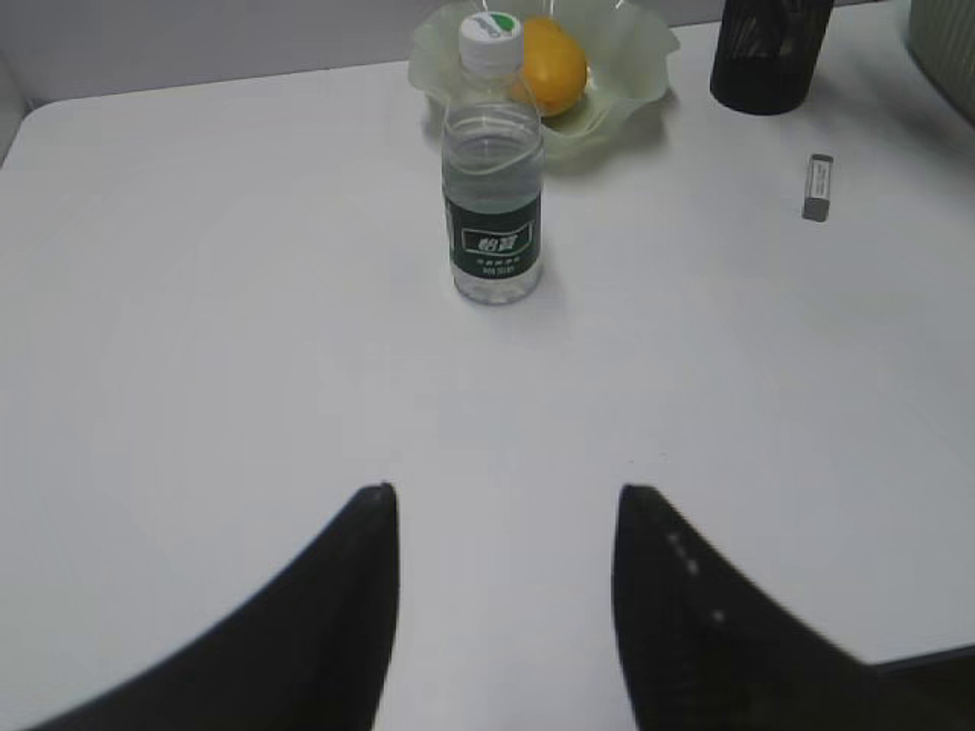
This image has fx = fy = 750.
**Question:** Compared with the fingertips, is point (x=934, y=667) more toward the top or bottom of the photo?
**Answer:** bottom

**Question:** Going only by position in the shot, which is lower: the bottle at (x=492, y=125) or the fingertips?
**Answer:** the fingertips

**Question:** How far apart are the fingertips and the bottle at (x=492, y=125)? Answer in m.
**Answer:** 0.314

